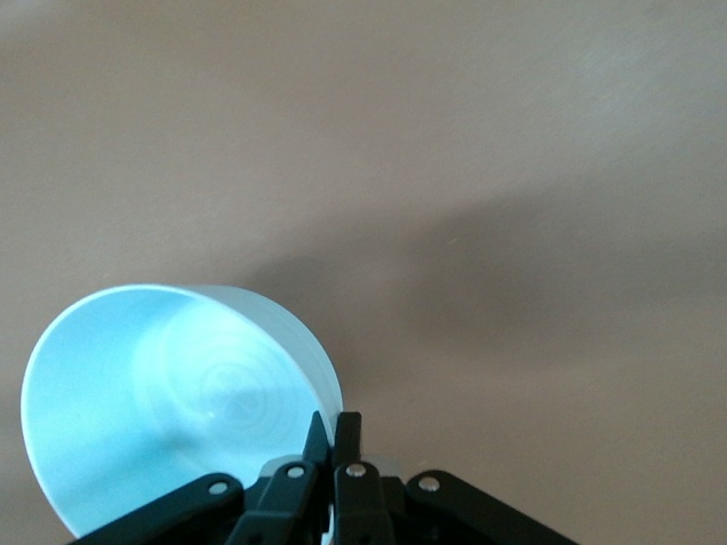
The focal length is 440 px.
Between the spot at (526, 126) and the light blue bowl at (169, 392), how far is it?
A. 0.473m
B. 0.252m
B.

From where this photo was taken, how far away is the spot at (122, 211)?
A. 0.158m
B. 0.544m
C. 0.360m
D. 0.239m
C.

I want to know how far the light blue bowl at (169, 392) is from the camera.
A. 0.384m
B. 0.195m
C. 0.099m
B.

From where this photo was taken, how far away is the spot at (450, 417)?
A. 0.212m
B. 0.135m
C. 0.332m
C.

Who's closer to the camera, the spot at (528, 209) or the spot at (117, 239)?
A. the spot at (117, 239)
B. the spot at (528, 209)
B.

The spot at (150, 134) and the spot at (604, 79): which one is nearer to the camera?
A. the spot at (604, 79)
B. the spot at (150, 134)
A.

